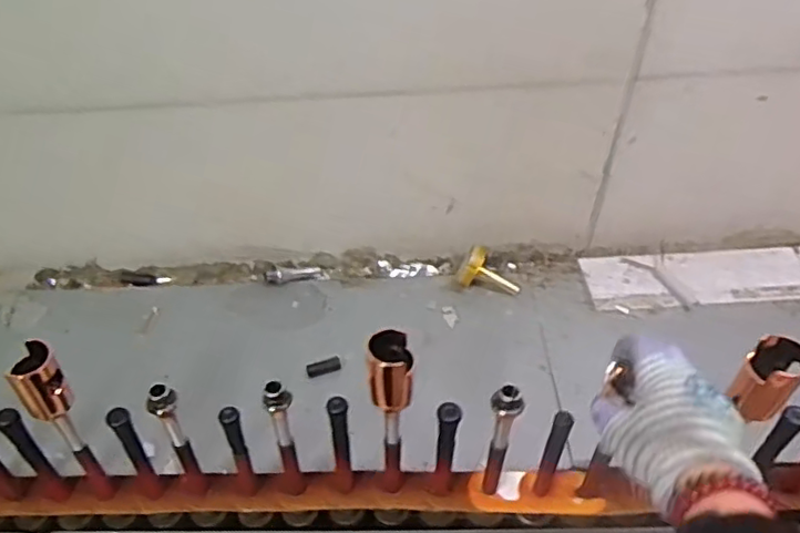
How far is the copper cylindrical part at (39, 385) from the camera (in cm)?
61.2
